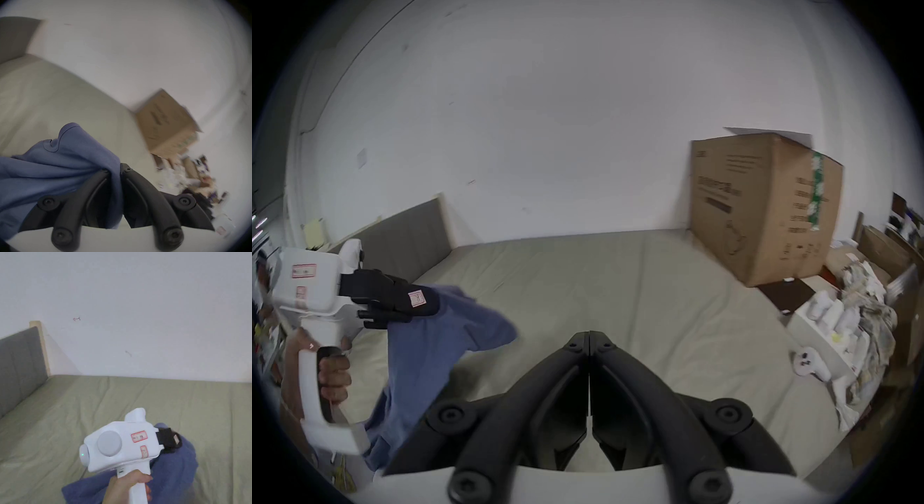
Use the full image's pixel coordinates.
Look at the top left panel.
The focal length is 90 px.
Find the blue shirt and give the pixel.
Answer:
(41, 170)

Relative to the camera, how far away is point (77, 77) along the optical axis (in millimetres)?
690

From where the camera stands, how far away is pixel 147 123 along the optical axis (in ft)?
3.34

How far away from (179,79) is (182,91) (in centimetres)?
21.2

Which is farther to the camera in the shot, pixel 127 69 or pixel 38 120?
pixel 127 69

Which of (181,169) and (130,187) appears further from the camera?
(181,169)

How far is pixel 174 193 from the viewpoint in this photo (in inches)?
24.95

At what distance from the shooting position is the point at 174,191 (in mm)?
630

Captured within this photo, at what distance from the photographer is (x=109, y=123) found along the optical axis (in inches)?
24.06

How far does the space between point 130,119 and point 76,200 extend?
3.079ft

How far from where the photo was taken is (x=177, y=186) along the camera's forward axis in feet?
2.35

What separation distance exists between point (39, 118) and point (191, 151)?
3.12m

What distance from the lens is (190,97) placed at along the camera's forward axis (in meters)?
1.27

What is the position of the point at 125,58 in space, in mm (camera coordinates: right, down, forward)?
(15, -647, 750)

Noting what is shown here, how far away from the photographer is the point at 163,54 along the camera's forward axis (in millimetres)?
758

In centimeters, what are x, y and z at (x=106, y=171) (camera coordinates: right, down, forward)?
(-1.9, 4.7, 8.8)

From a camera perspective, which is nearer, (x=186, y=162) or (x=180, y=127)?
(x=180, y=127)

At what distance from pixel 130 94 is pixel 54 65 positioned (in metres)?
0.85
